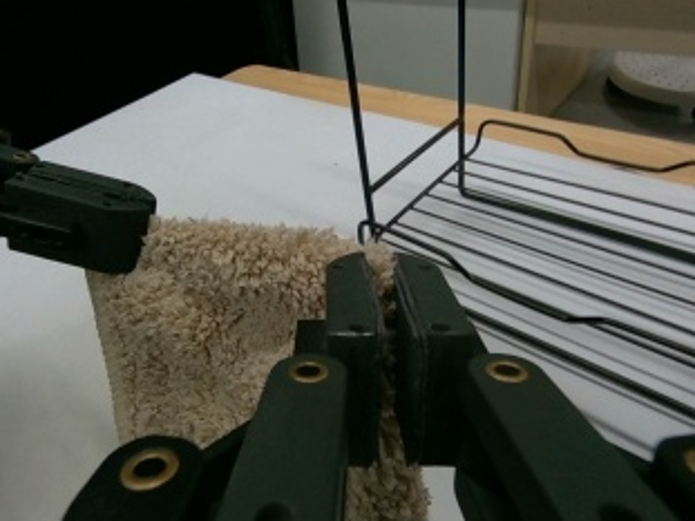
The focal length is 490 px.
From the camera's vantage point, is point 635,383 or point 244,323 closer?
point 244,323

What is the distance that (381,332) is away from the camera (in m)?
0.08

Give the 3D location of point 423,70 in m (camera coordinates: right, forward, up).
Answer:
(0.250, 1.613, 0.630)

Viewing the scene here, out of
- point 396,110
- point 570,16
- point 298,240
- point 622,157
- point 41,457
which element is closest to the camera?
point 298,240

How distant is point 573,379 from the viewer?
0.24 m

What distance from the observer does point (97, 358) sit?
11.68 inches

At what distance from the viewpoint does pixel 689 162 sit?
0.39 meters

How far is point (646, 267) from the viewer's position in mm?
293

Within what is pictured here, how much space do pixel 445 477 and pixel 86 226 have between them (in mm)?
177

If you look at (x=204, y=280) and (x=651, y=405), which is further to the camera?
(x=651, y=405)

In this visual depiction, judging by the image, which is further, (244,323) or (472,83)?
(472,83)

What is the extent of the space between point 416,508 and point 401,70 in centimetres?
173.1

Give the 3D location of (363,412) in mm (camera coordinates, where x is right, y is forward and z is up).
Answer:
(2, 77, -24)

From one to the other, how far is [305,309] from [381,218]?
246mm

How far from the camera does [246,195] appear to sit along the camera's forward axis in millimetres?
417

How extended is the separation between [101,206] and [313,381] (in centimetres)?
10.9

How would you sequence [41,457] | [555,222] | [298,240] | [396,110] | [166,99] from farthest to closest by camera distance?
[166,99] > [396,110] > [555,222] > [41,457] > [298,240]

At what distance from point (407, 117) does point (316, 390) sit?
502 mm

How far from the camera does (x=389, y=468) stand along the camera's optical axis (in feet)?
0.30

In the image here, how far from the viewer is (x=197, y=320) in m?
0.15

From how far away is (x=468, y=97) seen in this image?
1.58 meters

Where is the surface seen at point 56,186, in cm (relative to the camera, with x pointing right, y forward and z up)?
(-8.9, 14.6, 2.3)

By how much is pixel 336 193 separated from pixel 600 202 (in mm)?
196
